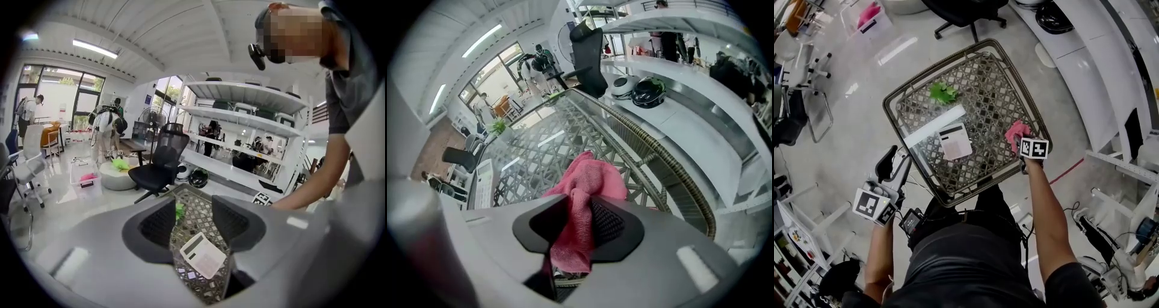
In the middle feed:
the point at (585, 120) z-depth ... 230 mm
closer one (the point at (501, 106), the point at (497, 126)) ... the point at (497, 126)
proximity winner the point at (518, 101) vs the point at (615, 115) ... the point at (615, 115)
depth of the point at (598, 118) ... 216 mm
depth to the point at (508, 130) ... 279 mm
